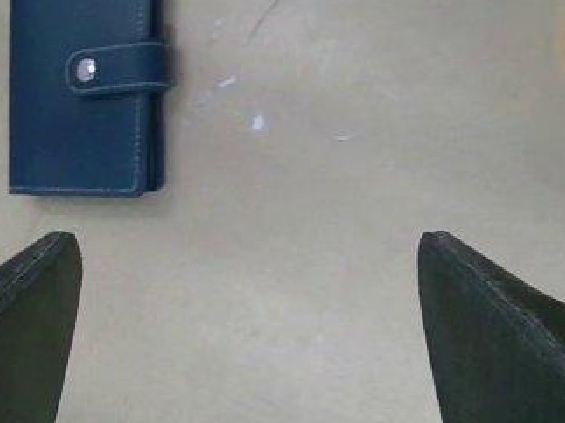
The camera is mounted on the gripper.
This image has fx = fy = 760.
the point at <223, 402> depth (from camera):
31.3 cm
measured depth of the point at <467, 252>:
13.1 cm
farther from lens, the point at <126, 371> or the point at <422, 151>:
the point at <126, 371>
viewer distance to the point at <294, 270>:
29.7 cm
